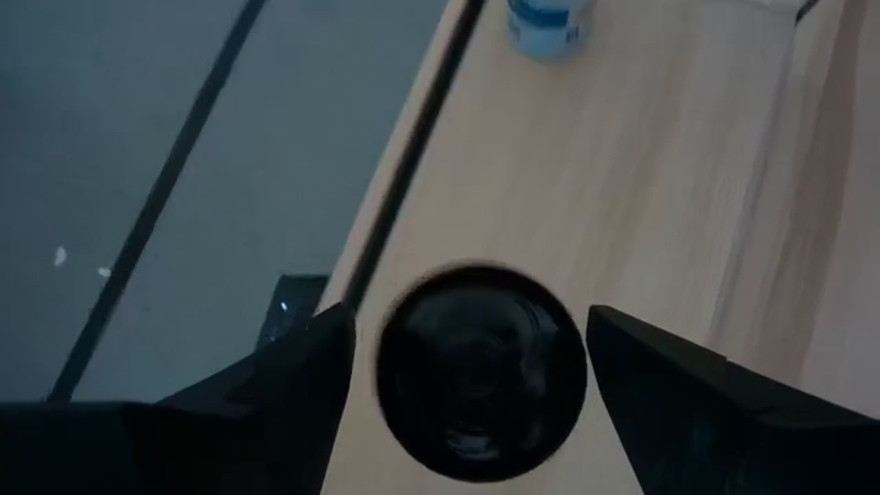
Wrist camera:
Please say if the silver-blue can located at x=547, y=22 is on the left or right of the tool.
I'd say right.
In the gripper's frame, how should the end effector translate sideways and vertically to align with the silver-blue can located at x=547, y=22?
Move the gripper 5.2 cm to the right and 9.4 cm up.
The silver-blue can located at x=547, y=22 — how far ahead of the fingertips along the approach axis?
About 20.1 cm.
